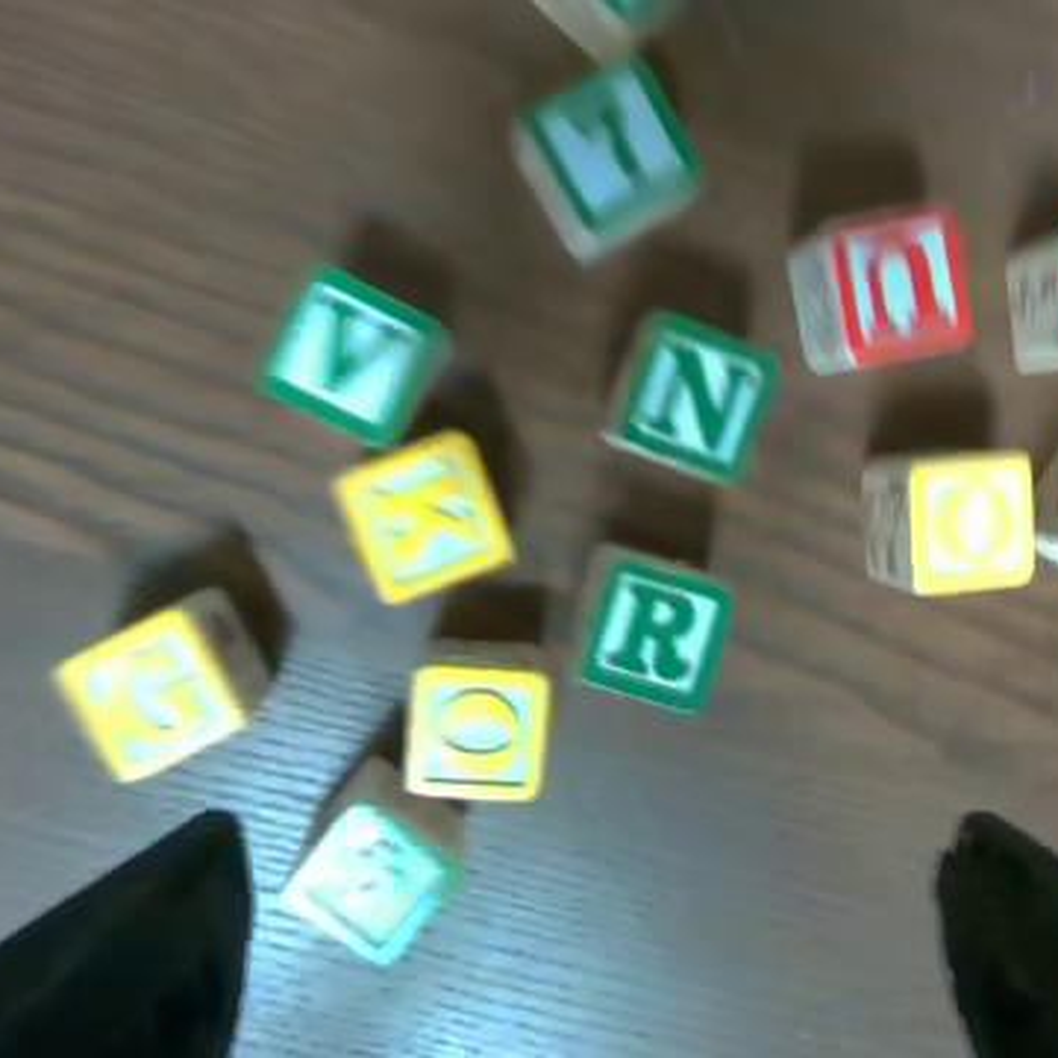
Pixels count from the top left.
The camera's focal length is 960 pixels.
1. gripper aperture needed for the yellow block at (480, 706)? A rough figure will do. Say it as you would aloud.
three centimetres
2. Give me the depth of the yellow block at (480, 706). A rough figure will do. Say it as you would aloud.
twenty-one centimetres
